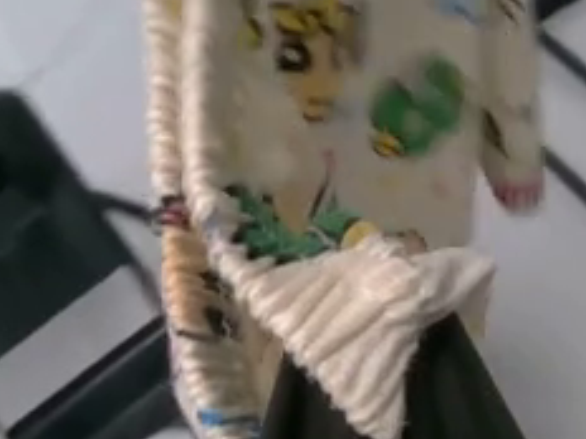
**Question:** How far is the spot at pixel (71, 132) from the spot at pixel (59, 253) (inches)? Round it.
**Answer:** 29

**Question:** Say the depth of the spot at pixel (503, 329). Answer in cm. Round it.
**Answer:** 107

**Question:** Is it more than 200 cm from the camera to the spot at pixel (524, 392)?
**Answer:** No.

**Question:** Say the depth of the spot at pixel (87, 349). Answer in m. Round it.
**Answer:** 0.56

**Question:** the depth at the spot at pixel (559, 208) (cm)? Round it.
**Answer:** 115

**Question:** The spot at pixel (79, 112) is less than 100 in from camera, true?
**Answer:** Yes.

